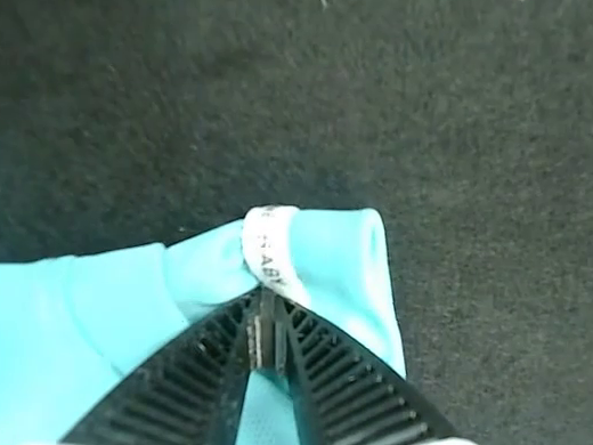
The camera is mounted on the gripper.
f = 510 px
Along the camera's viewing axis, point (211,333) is 114 mm out.
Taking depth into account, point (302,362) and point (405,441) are 27 mm apart.
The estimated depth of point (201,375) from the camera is 100 mm.
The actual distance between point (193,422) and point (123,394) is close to 14 mm.
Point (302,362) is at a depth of 104 mm.
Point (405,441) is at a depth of 85 mm.
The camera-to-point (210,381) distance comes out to 99 mm.
